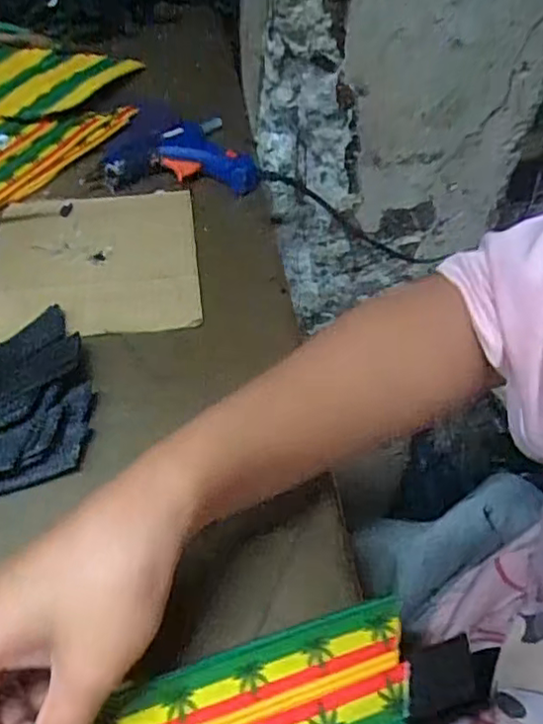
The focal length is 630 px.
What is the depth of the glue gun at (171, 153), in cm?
54.2
